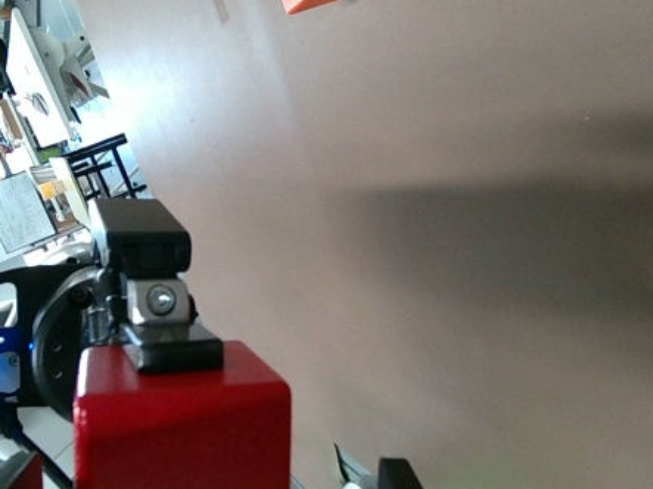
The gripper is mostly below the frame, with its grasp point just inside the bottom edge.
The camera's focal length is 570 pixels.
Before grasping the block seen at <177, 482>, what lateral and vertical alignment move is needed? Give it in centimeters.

Left 1.1 cm; down 0.3 cm.

